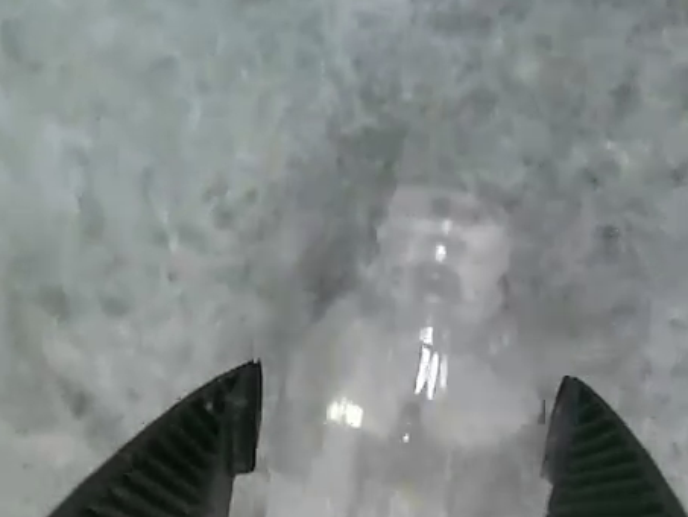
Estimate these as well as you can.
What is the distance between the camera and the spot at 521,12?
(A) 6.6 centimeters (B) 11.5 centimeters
B

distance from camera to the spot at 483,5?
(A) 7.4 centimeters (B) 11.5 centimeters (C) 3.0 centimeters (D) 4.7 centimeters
B

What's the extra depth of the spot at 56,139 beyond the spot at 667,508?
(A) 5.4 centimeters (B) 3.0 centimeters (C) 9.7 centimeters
B

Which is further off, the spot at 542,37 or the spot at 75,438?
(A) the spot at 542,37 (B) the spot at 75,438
B

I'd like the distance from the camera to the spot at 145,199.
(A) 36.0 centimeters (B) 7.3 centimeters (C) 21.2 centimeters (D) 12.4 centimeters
D

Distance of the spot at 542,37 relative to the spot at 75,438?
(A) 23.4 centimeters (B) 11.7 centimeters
B

